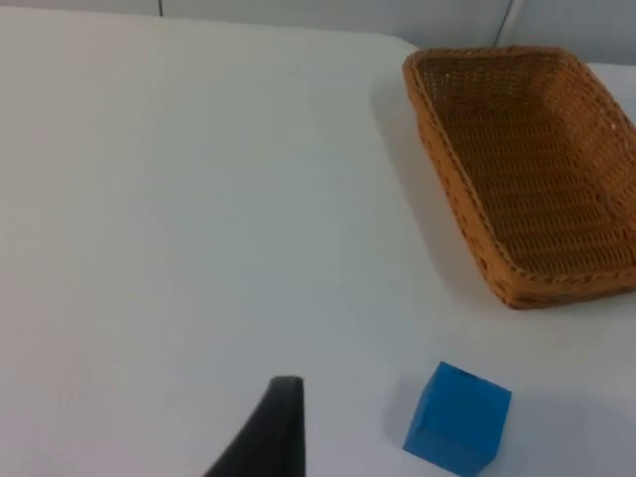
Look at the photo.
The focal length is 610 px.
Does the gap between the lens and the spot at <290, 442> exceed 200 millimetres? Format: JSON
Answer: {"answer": false}
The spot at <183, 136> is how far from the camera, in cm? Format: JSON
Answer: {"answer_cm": 57.5}
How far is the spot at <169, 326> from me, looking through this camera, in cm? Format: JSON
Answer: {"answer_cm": 44.9}
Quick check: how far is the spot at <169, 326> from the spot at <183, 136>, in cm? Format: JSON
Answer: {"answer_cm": 20.6}
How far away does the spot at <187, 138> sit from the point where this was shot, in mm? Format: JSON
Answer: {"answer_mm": 574}
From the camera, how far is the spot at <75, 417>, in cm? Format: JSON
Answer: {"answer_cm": 39.9}
